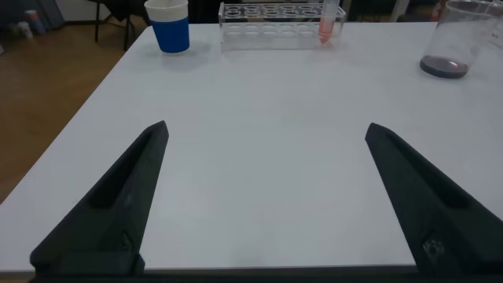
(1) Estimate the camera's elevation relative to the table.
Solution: It's 22 centimeters up.
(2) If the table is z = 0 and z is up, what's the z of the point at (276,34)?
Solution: It's 2 centimeters up.
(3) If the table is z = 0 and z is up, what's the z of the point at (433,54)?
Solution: Its height is 3 centimeters.
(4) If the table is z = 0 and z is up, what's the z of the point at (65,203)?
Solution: It's 0 centimeters up.
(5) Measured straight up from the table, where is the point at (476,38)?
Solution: It's 7 centimeters up.
